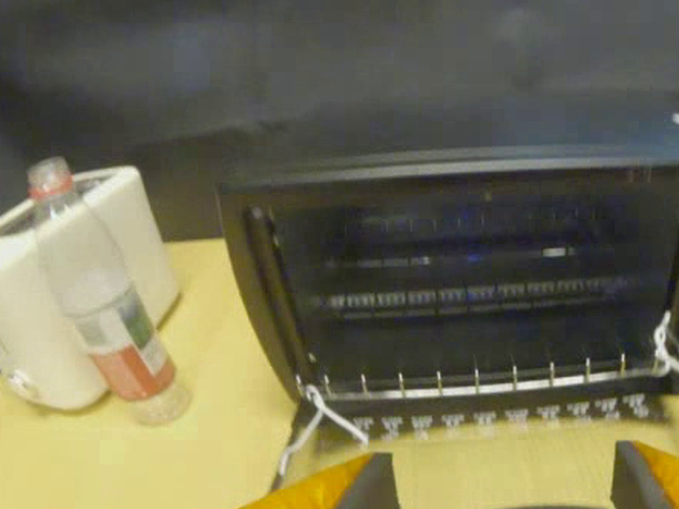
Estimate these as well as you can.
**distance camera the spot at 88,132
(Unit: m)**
0.615m

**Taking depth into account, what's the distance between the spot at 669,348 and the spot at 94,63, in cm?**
73.1cm

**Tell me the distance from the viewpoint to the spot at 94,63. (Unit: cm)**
56.1cm

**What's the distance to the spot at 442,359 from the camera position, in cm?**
34.0cm

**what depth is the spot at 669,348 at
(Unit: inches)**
10.4in

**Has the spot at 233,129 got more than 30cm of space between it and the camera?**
yes

